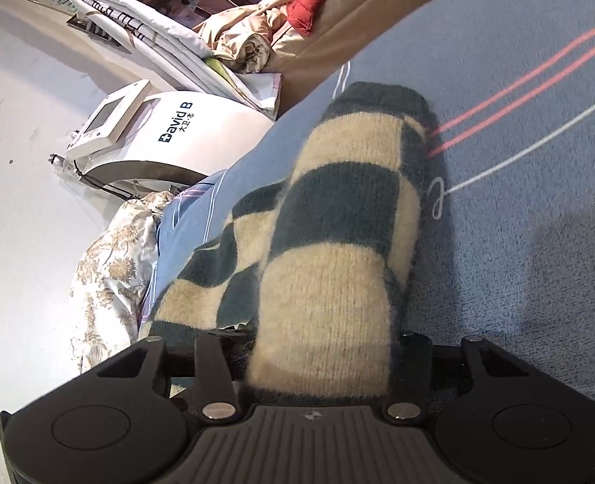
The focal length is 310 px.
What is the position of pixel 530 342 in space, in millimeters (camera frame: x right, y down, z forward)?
(82, 36, 84)

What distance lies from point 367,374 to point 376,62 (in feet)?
0.908

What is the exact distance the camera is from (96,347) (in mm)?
687

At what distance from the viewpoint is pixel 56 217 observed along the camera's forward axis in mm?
921

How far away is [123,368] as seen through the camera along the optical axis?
7.0cm

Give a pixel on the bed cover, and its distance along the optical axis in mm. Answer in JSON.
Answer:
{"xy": [544, 135], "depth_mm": 102}

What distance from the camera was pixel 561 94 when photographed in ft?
0.313

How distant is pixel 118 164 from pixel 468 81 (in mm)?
971

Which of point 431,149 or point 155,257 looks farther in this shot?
point 155,257

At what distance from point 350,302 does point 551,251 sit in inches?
3.19

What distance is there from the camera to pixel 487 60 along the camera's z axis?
0.464 ft

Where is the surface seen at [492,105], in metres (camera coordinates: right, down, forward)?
(0.103, -0.073, 0.132)

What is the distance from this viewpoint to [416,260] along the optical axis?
144 millimetres

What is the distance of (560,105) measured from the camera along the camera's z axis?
9.6 centimetres

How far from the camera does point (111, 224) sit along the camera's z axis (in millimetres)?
811

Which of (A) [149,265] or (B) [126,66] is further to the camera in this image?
(B) [126,66]

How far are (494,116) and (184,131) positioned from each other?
923 millimetres

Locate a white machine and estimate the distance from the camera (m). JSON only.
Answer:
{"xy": [151, 135], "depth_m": 0.864}
